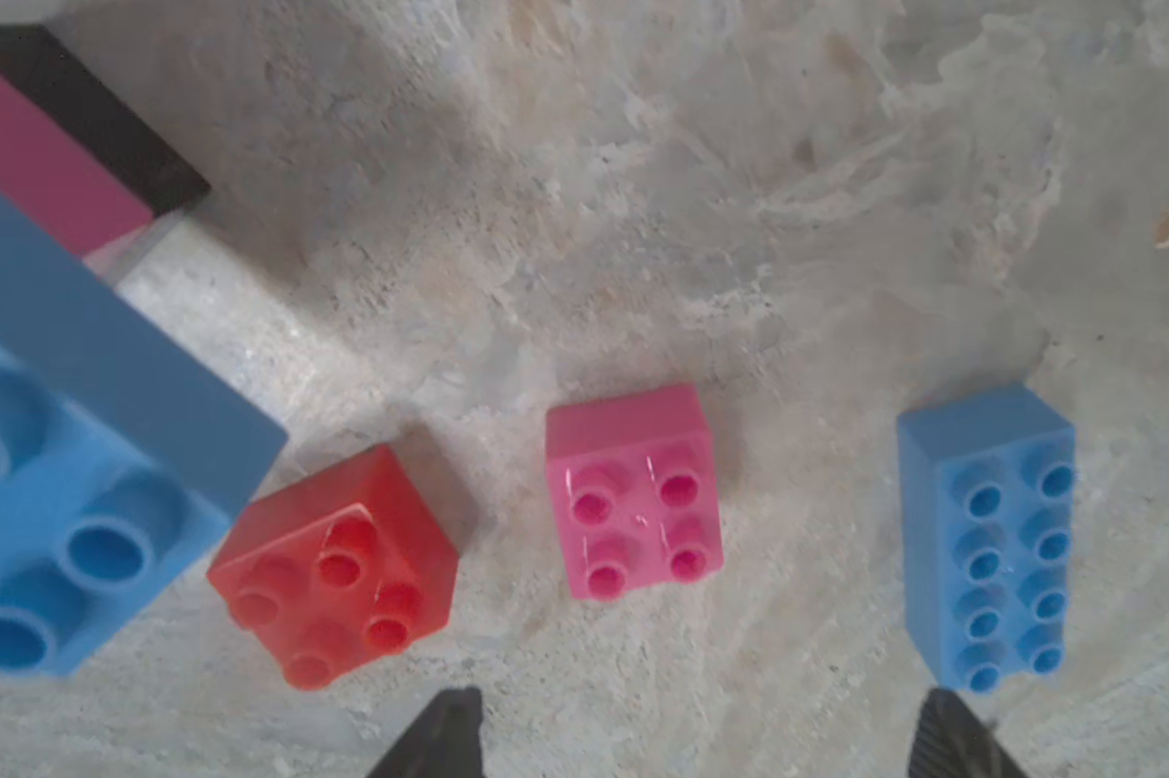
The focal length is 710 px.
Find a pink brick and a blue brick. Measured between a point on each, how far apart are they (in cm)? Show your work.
Pink brick: at (627, 448), depth ~ 13.5 cm
Blue brick: at (985, 452), depth ~ 15.0 cm
Offset in the image plane ~ 7.4 cm
Depth offset = 15.0 - 13.5 = 1.5 cm
Total distance = sqrt(offset in the image plane**2 + depth offset**2) = sqrt(7.4**2 + 1.5**2) = 7.6 cm
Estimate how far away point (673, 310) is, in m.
0.15
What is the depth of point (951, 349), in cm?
16.2
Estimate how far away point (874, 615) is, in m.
0.19
